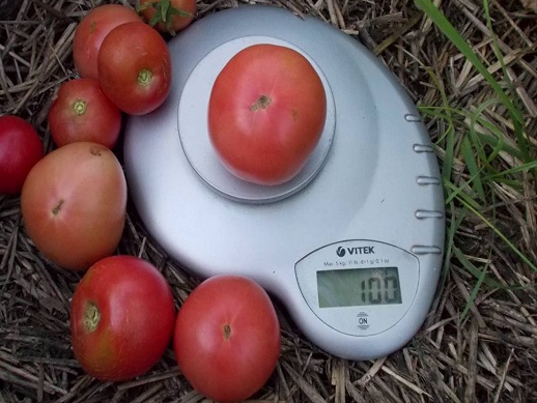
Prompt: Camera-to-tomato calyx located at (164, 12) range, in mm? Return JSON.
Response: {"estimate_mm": 594}

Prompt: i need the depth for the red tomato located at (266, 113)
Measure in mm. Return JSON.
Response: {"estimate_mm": 541}

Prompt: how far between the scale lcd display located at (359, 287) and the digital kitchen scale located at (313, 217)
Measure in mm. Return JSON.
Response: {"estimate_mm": 44}

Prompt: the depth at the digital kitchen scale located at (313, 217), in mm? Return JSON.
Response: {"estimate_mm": 592}

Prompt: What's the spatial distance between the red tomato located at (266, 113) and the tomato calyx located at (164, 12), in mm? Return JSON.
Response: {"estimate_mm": 93}

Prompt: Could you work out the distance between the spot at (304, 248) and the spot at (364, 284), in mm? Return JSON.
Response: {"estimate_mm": 37}

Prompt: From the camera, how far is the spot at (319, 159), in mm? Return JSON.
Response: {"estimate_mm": 592}

